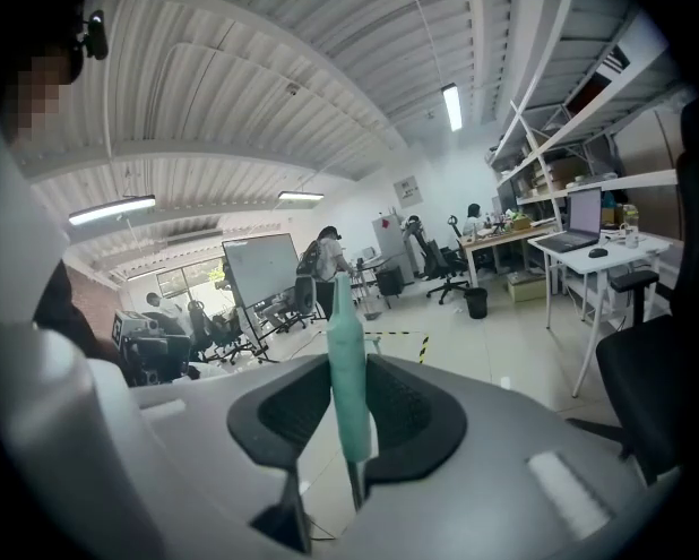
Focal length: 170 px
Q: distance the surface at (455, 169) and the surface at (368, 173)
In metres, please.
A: Approximately 1.759 metres.
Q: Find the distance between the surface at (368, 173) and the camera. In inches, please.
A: 130.3 inches, roughly.
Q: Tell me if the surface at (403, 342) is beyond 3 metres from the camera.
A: no
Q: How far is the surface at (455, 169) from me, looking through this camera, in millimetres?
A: Depth: 2428 millimetres.
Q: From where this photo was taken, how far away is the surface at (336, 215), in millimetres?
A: 4018 millimetres.
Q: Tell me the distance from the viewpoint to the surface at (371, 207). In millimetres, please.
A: It's roughly 3496 millimetres from the lens.
